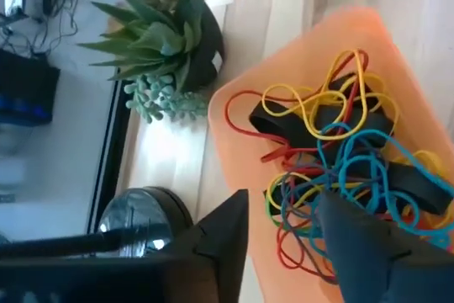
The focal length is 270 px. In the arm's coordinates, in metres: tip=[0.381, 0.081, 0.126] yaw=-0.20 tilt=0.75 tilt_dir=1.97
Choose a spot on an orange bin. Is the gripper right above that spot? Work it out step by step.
Orange bin: pixel (352, 29)
Going straight down, the gripper lands at: (345, 211)
Error right in the picture ≈ 0.027 m
Error up in the picture ≈ 0.109 m
Picture right, in the arm's axes = (cos(yaw), sin(yaw)) = (cos(-0.20), sin(-0.20)) = (0.980, -0.199)
Picture up, in the arm's axes = (-sin(yaw), cos(yaw)) = (0.199, 0.980)
Move = error right × picture right + error up × picture up = 0.027 × (0.980, -0.199) + 0.109 × (0.199, 0.980) = (0.048, 0.101) m
Target = tip + move = (0.381, 0.081) + (0.048, 0.101) = (0.429, 0.182) m
Distance to move = √(0.048² + 0.101²) = 0.112 m
Lined up (within 0.02 m)? 0.112 ≥ 0.02, so no
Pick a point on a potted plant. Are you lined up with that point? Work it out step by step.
Potted plant: pixel (167, 47)
Going straight down, the gripper lands at: (345, 211)
Error right in the picture ≈ -0.096 m
Error up in the picture ≈ 0.114 m
Picture right, in the arm's axes = (cos(yaw), sin(yaw)) = (cos(-0.20), sin(-0.20)) = (0.980, -0.199)
Picture up, in the arm's axes = (-sin(yaw), cos(yaw)) = (0.199, 0.980)
Move = error right × picture right + error up × picture up = -0.096 × (0.980, -0.199) + 0.114 × (0.199, 0.980) = (-0.071, 0.131) m
Target = tip + move = (0.381, 0.081) + (-0.071, 0.131) = (0.310, 0.212) m
Distance to move = √((-0.071)² + 0.131²) = 0.149 m
Lined up (within 0.02 m)? 0.149 ≥ 0.02, so no
